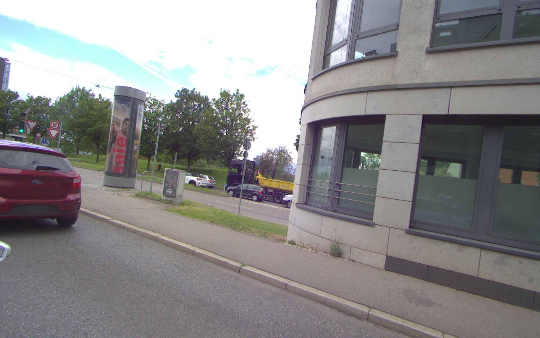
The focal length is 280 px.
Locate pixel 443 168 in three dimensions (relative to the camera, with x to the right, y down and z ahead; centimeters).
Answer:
(304, -13, 490)

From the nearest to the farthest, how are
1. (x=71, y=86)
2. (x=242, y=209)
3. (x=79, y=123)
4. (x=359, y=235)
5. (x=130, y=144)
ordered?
(x=359, y=235) → (x=130, y=144) → (x=242, y=209) → (x=79, y=123) → (x=71, y=86)

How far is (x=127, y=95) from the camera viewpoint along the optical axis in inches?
534

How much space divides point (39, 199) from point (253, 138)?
103 feet

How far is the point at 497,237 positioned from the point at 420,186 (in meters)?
1.34

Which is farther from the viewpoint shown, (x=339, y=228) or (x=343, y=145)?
(x=343, y=145)

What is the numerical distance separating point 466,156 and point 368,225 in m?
6.78

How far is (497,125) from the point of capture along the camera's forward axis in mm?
4499

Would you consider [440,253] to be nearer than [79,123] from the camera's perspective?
Yes

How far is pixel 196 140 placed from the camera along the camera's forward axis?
39.9 m

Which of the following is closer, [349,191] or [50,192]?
[50,192]

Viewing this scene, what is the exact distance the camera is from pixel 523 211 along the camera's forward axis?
14.2 ft

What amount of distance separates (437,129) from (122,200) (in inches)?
376

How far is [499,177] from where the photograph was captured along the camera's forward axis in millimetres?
4470

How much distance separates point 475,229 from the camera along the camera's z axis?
458cm

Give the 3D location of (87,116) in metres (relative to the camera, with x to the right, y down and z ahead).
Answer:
(-26.90, -8.45, 40.68)

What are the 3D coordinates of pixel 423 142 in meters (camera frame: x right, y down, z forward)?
(2.78, -0.60, 5.06)

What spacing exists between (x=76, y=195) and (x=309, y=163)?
4985 millimetres

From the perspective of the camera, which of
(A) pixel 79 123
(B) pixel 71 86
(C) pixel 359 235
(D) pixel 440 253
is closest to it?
(D) pixel 440 253

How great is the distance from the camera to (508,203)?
175 inches

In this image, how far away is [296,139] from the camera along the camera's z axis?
12882 mm

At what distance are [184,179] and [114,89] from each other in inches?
286

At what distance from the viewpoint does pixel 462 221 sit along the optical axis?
15.4 feet
